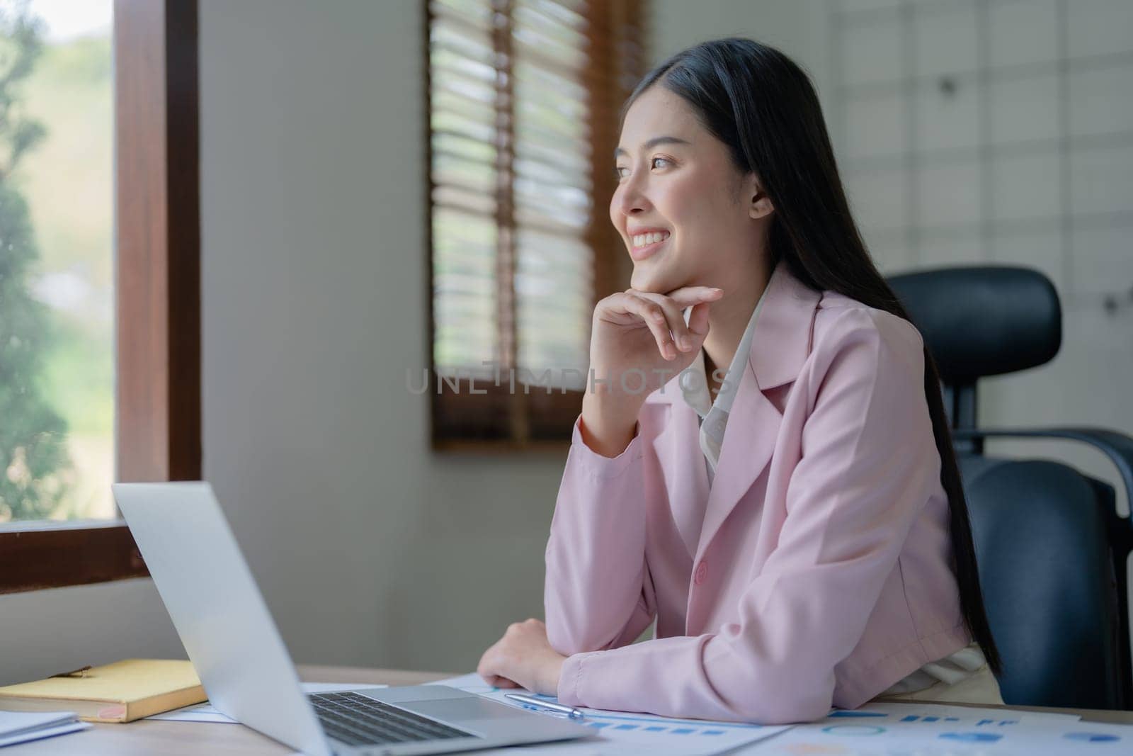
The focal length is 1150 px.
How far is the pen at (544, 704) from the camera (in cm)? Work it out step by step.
Opposite edges: (504, 695), (583, 714)
True size parallel to the image plane: about 7.5 cm
Size in the image = sqrt((583 - 504)^2 + (714 - 695)^2) = 81 px
Distance from the camera = focal length * true size / size in the image = 1150 * 7.5 / 81 = 106.5 cm
